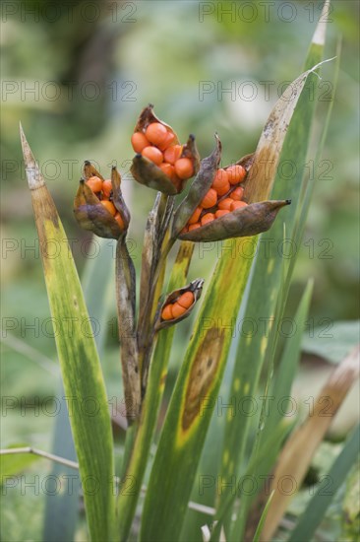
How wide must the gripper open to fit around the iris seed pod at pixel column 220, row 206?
40 millimeters.

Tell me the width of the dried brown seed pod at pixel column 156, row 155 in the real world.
27 millimeters.

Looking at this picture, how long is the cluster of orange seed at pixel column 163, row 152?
26 millimeters.

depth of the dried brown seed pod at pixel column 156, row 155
402 millimeters.

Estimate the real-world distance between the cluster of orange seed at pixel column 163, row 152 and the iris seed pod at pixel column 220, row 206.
37 millimeters.

